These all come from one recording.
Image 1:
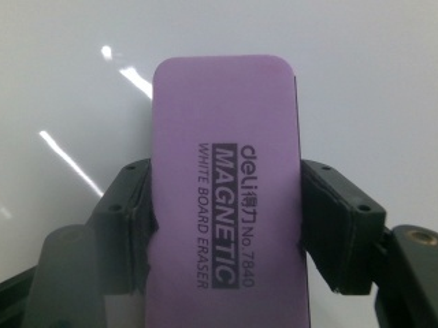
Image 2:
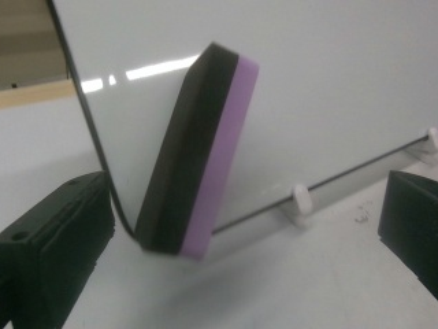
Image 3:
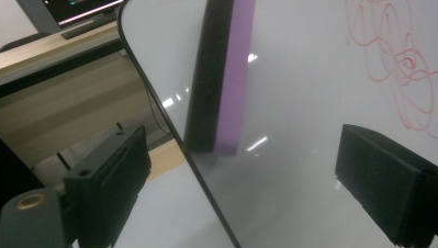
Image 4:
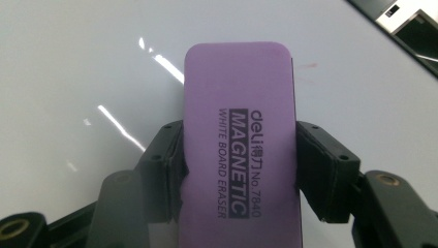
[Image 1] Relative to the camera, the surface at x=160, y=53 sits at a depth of 15 cm.
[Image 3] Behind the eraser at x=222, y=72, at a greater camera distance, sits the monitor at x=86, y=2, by 128 cm.
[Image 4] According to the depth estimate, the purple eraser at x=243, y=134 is 9 cm from the camera.
